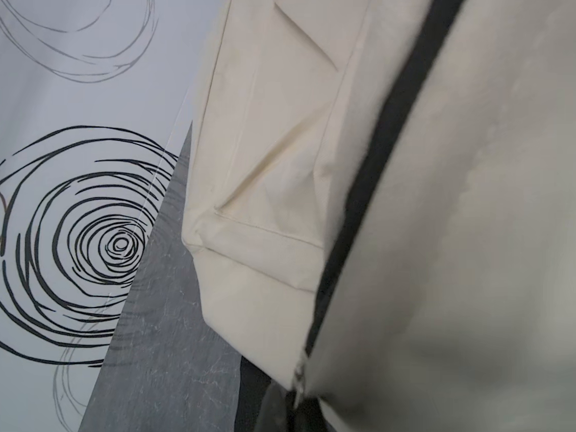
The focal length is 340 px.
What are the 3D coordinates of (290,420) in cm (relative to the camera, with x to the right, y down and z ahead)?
(0.0, 4.4, 8.1)

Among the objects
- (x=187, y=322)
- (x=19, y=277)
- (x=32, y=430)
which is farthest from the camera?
(x=32, y=430)

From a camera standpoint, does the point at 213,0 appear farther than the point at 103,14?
Yes

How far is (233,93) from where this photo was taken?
0.315 meters

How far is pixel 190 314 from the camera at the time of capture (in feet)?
1.139

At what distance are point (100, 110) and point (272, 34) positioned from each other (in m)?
0.289

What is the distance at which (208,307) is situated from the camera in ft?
0.885

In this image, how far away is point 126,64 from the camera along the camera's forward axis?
47.2 cm

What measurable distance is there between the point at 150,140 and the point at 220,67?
23.3 cm

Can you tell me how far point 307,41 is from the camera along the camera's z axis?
0.911ft

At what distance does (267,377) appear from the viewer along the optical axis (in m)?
0.227

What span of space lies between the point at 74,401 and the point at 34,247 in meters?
0.214

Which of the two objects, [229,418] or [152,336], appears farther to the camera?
[152,336]

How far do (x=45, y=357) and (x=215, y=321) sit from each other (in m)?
0.355

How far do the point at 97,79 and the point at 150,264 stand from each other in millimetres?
243

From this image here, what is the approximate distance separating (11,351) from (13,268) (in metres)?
0.102

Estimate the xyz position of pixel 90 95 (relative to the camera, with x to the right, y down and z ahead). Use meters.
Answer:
(-0.264, -0.151, 0.454)

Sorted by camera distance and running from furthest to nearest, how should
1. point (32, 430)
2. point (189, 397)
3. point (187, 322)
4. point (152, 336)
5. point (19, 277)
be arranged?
point (32, 430), point (19, 277), point (152, 336), point (187, 322), point (189, 397)

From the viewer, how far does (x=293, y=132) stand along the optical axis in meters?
0.257

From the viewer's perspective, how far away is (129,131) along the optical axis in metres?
0.488

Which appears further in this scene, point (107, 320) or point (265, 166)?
point (107, 320)

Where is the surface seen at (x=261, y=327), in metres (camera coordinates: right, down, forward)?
(-0.018, 0.070, 0.234)

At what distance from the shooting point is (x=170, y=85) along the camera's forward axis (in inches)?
20.06
